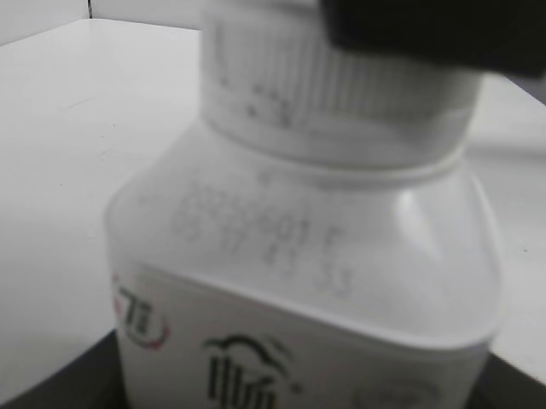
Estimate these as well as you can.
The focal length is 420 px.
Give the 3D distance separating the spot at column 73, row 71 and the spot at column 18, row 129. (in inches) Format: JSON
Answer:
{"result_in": 5.3}
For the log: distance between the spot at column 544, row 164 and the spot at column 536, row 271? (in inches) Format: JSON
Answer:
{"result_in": 5.9}
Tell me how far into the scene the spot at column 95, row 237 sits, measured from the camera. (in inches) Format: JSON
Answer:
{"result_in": 8.7}
